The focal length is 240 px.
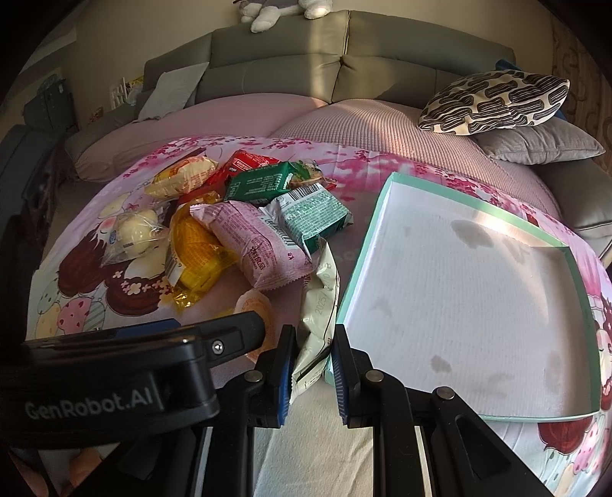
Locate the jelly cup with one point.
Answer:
[254, 306]

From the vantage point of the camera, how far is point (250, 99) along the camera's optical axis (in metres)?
0.73

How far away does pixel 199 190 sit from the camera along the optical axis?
0.814ft

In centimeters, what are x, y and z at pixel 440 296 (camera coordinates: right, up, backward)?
(10.9, -2.2, -17.6)

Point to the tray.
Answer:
(574, 275)

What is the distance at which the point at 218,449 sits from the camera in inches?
1.76

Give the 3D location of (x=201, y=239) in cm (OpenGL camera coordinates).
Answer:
(-8.7, 2.5, -17.5)

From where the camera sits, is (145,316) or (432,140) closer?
(145,316)

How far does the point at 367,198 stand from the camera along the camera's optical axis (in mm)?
264

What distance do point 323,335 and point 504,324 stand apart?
0.17m

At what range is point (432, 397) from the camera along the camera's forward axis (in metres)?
0.07

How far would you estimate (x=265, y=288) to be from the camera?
0.547 feet

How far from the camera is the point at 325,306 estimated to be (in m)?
0.11

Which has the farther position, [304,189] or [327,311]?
[304,189]

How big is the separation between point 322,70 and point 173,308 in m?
1.03

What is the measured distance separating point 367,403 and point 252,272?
0.392 feet

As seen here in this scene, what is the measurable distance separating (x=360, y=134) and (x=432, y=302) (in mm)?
387

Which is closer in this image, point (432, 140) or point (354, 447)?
point (354, 447)

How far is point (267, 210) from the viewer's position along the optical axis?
0.21 m
